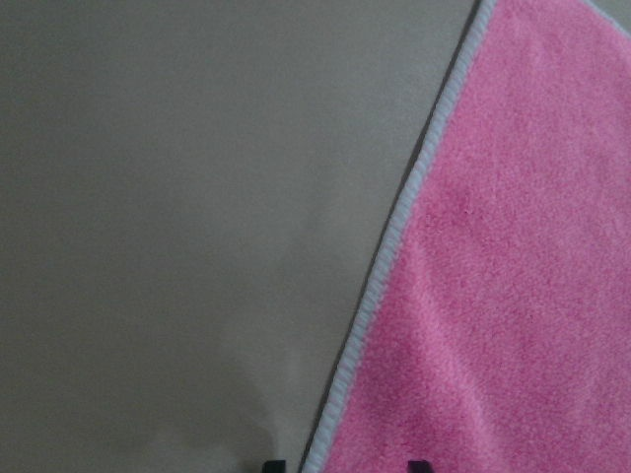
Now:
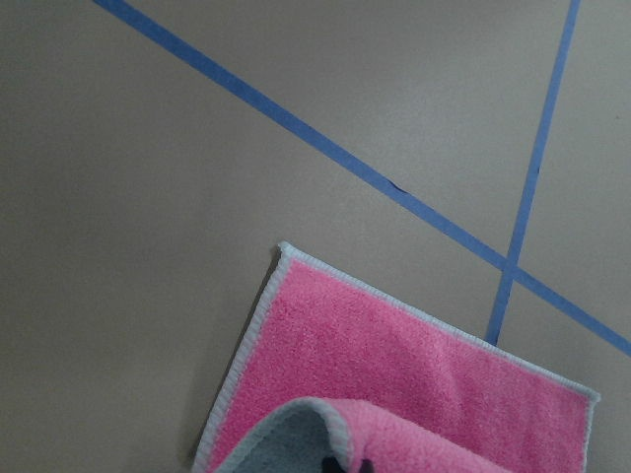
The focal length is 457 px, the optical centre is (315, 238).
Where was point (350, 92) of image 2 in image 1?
out of view
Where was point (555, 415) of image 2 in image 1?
out of view
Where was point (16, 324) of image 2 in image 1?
[218, 14]
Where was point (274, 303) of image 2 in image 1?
[483, 51]
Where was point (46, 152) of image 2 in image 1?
out of view
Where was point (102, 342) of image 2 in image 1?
[304, 55]
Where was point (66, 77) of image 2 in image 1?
out of view
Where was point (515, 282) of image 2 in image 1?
out of view
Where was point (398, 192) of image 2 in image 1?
out of view
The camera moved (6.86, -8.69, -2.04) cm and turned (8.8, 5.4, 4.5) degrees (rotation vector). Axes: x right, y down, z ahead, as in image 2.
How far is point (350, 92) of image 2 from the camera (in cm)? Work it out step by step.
In image 1: out of view, so can't triangulate
Depth: about 27.9 cm
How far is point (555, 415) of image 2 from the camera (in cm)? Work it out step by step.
In image 1: out of view, so can't triangulate
Depth: about 29.1 cm
